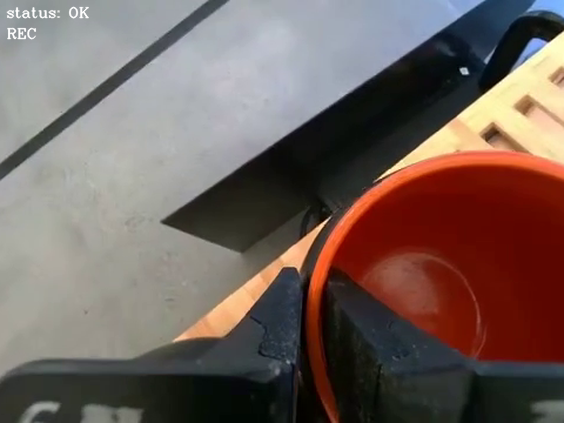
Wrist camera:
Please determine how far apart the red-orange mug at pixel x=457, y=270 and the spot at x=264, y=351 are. 11.3 centimetres.
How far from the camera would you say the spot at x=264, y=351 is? 6.0 centimetres.
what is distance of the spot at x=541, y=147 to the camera 21.9 centimetres.
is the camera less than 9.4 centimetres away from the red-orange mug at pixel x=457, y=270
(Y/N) N.
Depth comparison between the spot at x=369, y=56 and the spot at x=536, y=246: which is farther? The spot at x=369, y=56.
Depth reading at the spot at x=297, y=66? 136.9 centimetres.
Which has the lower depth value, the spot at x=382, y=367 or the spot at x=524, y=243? The spot at x=382, y=367.
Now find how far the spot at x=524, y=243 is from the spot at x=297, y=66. 135.0 centimetres.
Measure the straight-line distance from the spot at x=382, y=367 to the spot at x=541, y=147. 21.7 centimetres.
